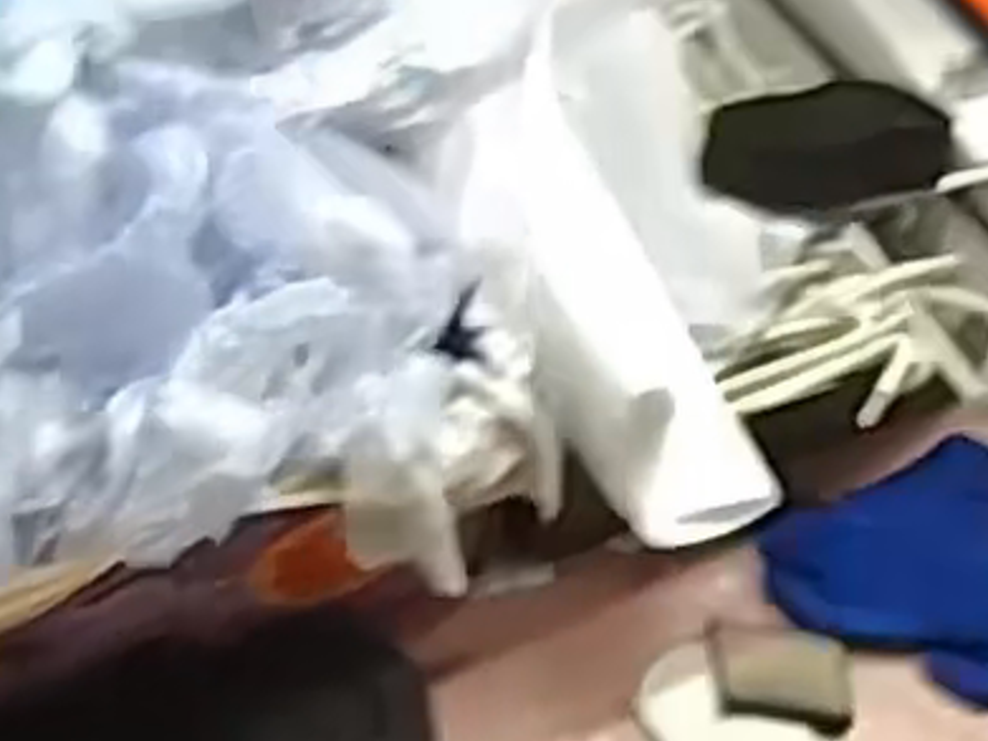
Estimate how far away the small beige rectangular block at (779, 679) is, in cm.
73.7
